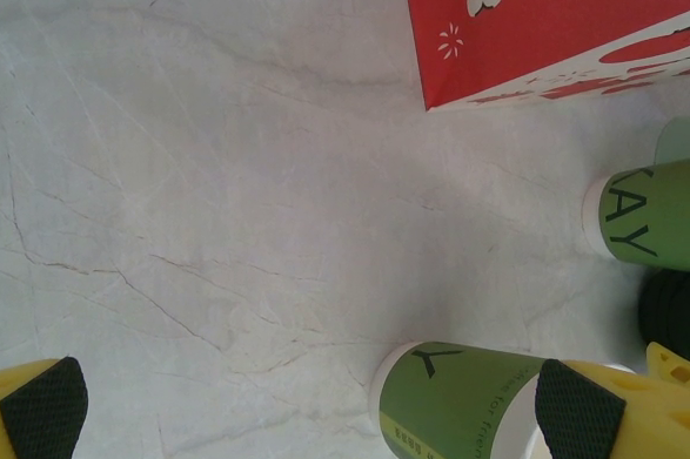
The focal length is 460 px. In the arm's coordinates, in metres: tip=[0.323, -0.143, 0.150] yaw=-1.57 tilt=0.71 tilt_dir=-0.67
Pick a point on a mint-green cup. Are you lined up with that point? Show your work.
Mint-green cup: pixel (636, 209)
Spot straight below the gripper: (173, 309)
Gap right in the picture ≈ 0.284 m
Gap up in the picture ≈ 0.050 m
Picture right, in the arm's axes = (cos(yaw), sin(yaw)) = (cos(-1.57), sin(-1.57)) = (0.001, -1.000)
Picture up, in the arm's axes = (-sin(yaw), cos(yaw)) = (1.000, 0.001)
Move = gap right · picture right + gap up · picture up = 0.284 · (0.001, -1.000) + 0.050 · (1.000, 0.001) = (0.050, -0.284) m
New position = tip + move = (0.323, -0.143) + (0.050, -0.284) = (0.373, -0.427) m
Distance to move = √(0.050² + (-0.284)²) = 0.288 m
Lined up (within 0.02 m)? 0.288 ≥ 0.02, so no
